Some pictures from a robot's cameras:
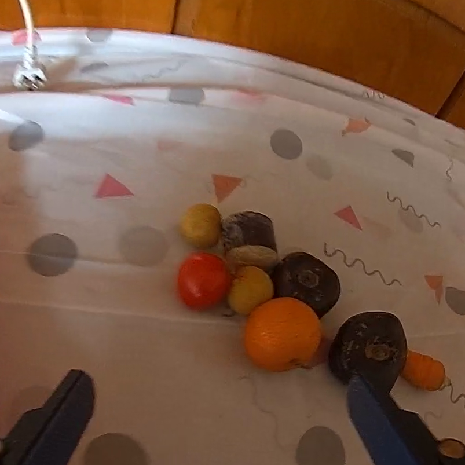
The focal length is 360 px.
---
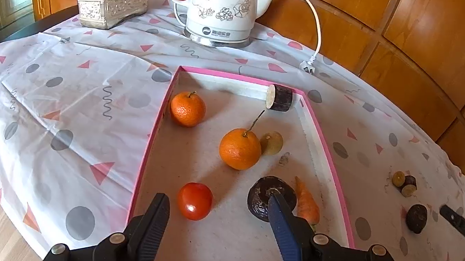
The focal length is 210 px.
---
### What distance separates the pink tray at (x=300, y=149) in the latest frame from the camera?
24.8 cm

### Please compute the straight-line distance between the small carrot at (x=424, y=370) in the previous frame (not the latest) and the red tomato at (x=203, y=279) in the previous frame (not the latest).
14.8 cm

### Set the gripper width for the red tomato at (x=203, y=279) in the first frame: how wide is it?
2.9 cm

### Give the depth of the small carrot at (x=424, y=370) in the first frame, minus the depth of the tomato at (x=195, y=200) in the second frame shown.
3.6 cm

